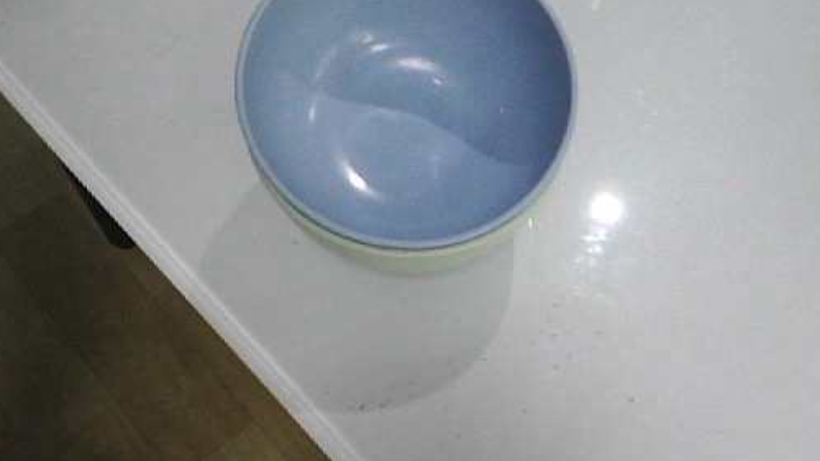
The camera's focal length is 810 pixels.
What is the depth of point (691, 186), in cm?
39.5
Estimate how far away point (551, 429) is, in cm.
34.5
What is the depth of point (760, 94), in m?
0.42
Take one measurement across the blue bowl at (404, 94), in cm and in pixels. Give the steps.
True span ≈ 13.3 cm
Opposite edges: (236, 95), (571, 95)
Span in the image = 571 - 236 = 335 px
